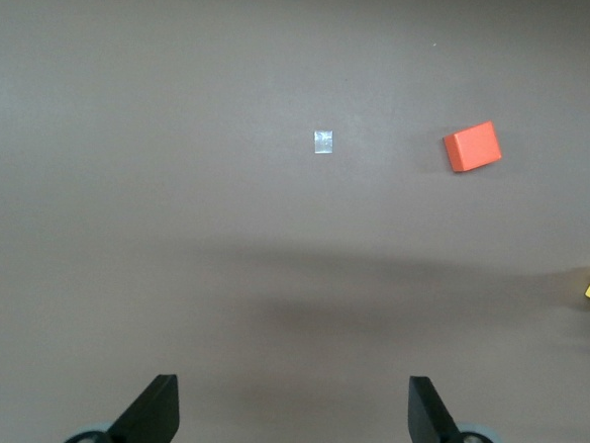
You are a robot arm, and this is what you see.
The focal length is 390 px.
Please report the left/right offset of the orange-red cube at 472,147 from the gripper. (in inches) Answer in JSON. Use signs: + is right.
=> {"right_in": 7.9}
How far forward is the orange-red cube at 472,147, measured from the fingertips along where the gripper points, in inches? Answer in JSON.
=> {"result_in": 13.2}
